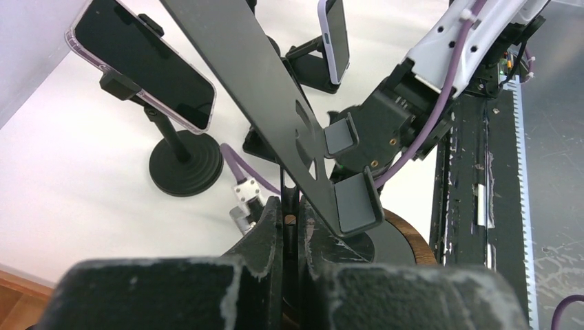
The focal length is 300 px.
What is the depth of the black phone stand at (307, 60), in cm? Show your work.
True span ≈ 8.4 cm
Edges: (302, 44), (319, 90)
Span in pixels = √((319 - 302)² + (90 - 44)²) = 49 px
Depth = focal length × true span / span in pixels = 300 × 8.4 / 49 = 51.4 cm
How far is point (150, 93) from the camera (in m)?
0.282
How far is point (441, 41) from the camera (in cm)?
26.2
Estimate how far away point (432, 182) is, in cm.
47.4
